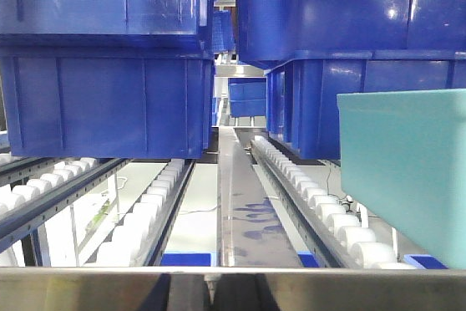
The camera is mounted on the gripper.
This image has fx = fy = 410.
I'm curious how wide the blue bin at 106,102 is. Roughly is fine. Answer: 171 millimetres.
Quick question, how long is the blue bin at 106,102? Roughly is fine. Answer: 333 millimetres.
